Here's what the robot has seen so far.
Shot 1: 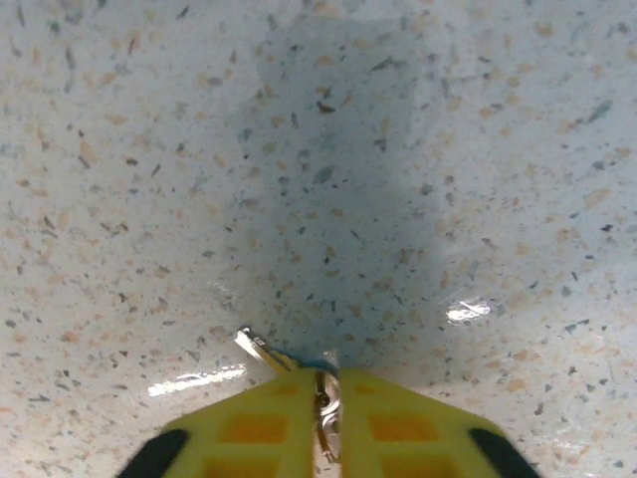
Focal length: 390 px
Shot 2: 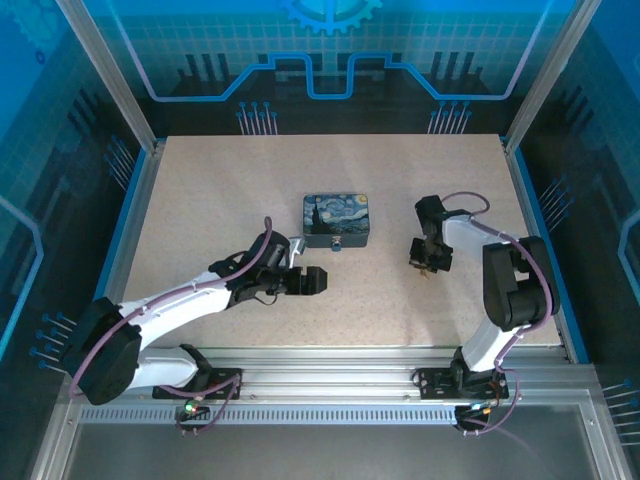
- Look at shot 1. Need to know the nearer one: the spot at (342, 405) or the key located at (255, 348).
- The spot at (342, 405) is the nearer one.
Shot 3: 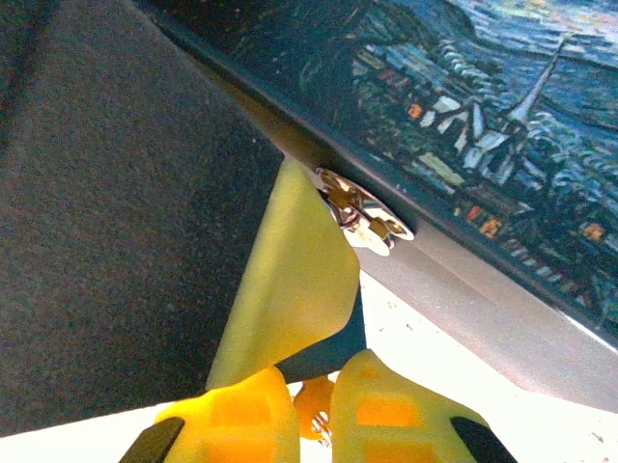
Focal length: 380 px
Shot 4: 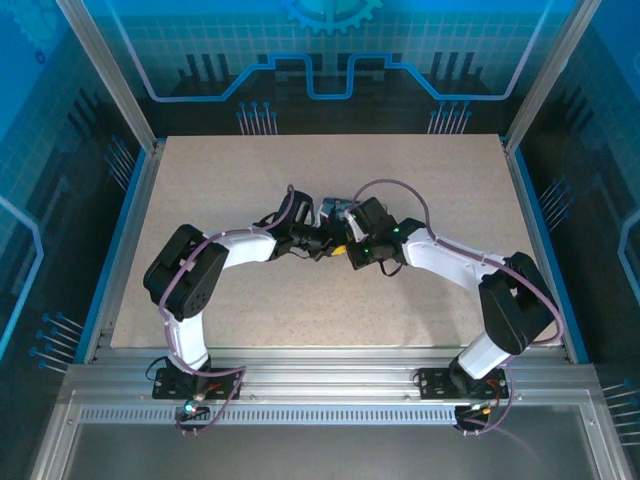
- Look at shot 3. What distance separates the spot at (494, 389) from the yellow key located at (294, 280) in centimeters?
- Around 13.9 centimeters.
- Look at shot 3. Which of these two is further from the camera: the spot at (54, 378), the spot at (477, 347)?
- The spot at (477, 347) lies farther out.
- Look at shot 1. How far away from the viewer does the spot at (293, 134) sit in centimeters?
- That's 7.6 centimeters.
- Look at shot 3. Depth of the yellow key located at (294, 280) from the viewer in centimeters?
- About 6.0 centimeters.
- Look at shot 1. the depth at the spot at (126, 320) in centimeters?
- The spot at (126, 320) sits about 9.1 centimeters away.
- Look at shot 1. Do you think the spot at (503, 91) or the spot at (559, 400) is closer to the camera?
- The spot at (503, 91) is closer to the camera.
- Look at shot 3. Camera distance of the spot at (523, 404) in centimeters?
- 15.7 centimeters, roughly.
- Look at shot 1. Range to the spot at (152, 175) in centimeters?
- About 7.9 centimeters.
